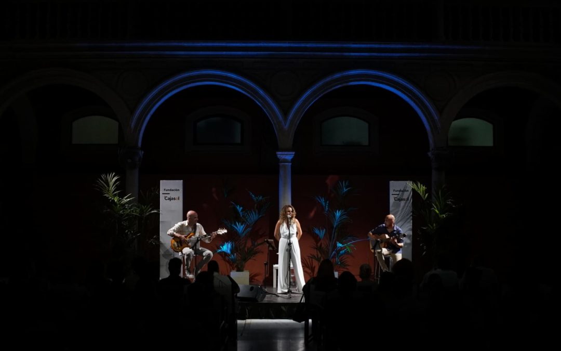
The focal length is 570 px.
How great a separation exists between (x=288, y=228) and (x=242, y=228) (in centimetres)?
153

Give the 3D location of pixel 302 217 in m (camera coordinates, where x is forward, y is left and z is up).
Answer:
(13.80, -0.53, -1.00)

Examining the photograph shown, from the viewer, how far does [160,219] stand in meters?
13.5

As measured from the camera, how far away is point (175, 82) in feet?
40.0

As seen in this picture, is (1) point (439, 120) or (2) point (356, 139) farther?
(2) point (356, 139)

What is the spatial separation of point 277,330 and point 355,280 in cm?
360

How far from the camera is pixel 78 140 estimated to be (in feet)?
48.1

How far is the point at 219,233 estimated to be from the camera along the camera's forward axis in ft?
42.2

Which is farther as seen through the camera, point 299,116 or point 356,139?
point 356,139

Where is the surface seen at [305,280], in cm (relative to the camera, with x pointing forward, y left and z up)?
(1376, -61, -252)

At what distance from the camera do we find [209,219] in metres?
13.7

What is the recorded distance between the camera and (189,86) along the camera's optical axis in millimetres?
12281

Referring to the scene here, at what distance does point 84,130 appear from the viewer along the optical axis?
14719mm

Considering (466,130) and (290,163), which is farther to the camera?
(466,130)

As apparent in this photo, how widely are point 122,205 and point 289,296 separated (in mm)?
3845

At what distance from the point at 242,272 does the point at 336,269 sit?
2.38 metres

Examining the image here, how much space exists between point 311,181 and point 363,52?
339cm

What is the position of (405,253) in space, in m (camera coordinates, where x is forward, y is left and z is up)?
(13.42, -2.94, -1.83)

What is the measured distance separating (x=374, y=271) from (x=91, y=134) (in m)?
7.89

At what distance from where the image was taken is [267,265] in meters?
13.7

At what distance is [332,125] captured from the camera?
14617 millimetres
